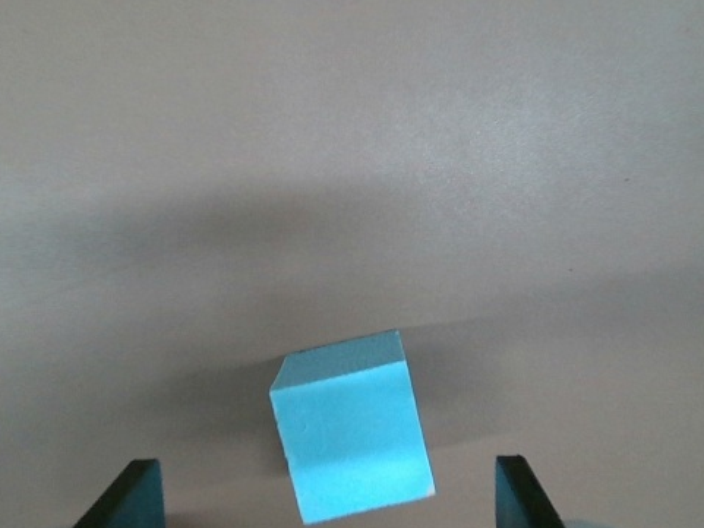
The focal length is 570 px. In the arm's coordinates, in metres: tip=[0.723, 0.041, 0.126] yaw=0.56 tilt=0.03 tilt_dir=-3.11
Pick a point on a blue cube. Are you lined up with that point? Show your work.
Blue cube: at (346, 427)
Where the gripper would land: (344, 384)
Gap right in the image: about 0.001 m
Gap up in the image: about -0.019 m
Image right, in the arm's axes = (cos(yaw), sin(yaw)) = (cos(0.56), sin(0.56)) = (0.847, 0.531)
Image up, in the arm's axes = (-sin(yaw), cos(yaw)) = (-0.531, 0.847)
Move = gap right * image right + gap up * image up = 0.001 * (0.847, 0.531) + (-0.019) * (-0.531, 0.847) = (0.011, -0.016) m
Target = tip + move = (0.723, 0.041) + (0.011, -0.016) = (0.734, 0.025) m
Length of the move = sqrt(0.011^2 + (-0.016)^2) = 0.019 m
Lined up (within 0.02 m)? 0.019 < 0.02, so yes
